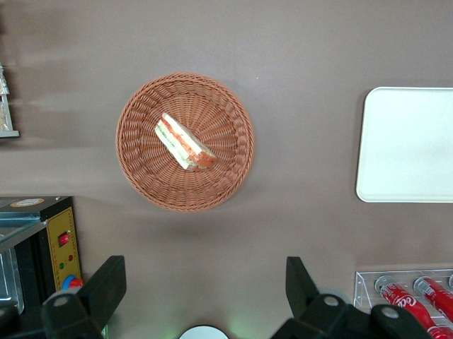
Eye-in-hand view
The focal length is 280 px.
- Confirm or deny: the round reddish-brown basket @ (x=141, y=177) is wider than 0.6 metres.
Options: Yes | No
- No
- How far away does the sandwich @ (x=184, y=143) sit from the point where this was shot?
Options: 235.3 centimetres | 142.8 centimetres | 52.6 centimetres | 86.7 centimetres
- 52.6 centimetres
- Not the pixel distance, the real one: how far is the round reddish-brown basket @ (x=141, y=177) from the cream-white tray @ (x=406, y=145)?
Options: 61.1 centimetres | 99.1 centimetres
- 61.1 centimetres
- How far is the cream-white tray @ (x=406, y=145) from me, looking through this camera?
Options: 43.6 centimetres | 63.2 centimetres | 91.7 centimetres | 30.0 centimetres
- 63.2 centimetres
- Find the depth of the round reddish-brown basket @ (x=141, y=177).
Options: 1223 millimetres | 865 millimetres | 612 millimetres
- 612 millimetres
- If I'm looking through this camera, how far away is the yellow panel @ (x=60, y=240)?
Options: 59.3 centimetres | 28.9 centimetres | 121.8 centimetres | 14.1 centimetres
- 59.3 centimetres
